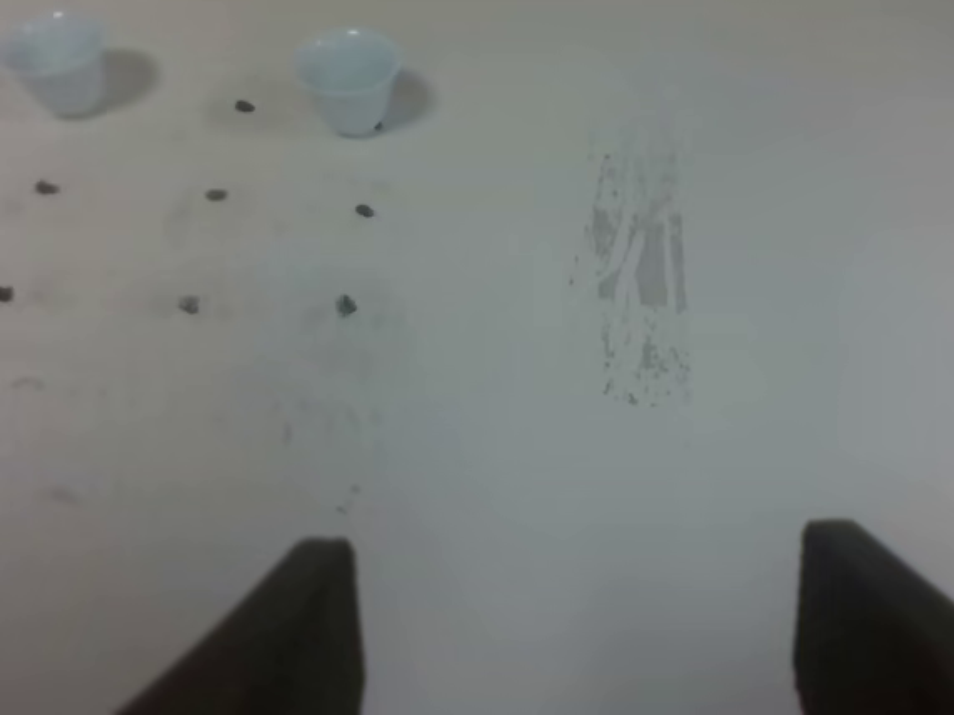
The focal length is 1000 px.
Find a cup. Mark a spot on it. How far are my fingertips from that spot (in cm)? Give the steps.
Where the fingertips would meet: at (569, 579), depth ≈ 12.0 cm
Cup: at (346, 65), depth ≈ 54.8 cm
Forward = object depth − fingertip depth = 54.8 − 12.0 = 42.8 cm
Right of the fingertips ≈ -10.5 cm
Down from the fingertips ≈ -17.0 cm
Total distance = √(forward² + right² + down²) = √(42.8² + (-10.5)² + (-17.0)²) = 47.2 cm
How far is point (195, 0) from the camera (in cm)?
63.4
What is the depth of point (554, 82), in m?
0.591
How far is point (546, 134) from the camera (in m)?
0.561
